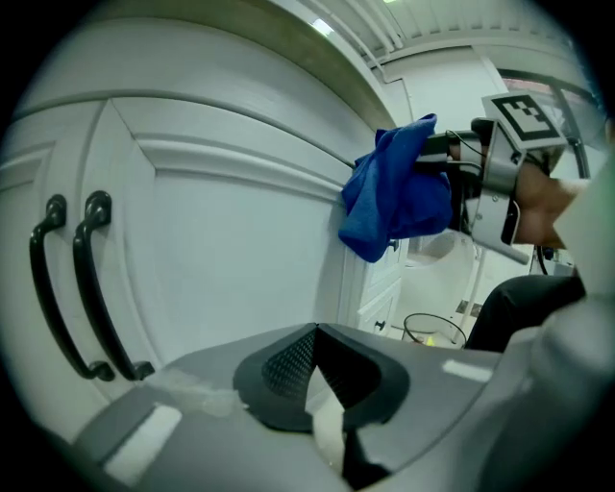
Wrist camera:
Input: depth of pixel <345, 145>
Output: It's roughly 15.6 centimetres from the lens.
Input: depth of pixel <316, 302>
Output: It's roughly 16.7 centimetres from the lens.
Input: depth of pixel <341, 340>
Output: It's roughly 7.6 centimetres from the lens.
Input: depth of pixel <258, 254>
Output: It's roughly 11.2 centimetres from the lens.
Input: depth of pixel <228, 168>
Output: It's roughly 8.2 centimetres from the lens.
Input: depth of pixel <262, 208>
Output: It's roughly 10.8 centimetres from the lens.
